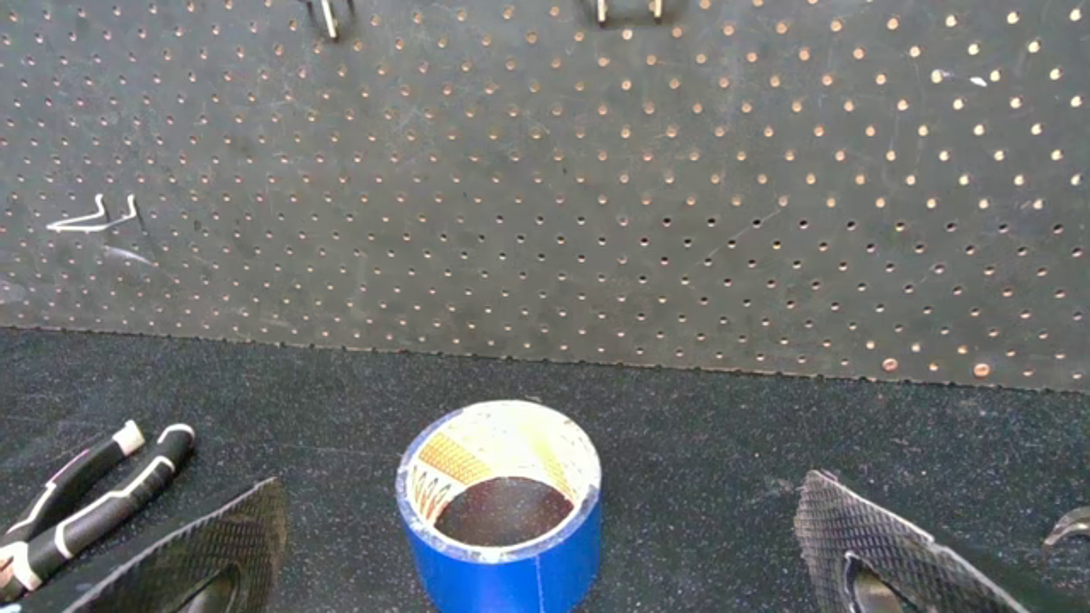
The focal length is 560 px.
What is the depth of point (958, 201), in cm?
29.5
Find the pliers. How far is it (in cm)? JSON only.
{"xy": [46, 537], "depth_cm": 27.1}
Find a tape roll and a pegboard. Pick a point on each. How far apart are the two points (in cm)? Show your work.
Tape roll: at (501, 469), depth ≈ 30.2 cm
Pegboard: at (755, 184), depth ≈ 31.2 cm
Offset in the image plane ≈ 21.1 cm
Depth offset = 31.2 - 30.2 = 1.0 cm
Distance = sqrt(offset in the image plane^2 + depth offset^2) = sqrt(21.1^2 + 1.0^2) = 21.1 cm
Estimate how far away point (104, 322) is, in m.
0.46
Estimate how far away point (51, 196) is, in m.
0.41
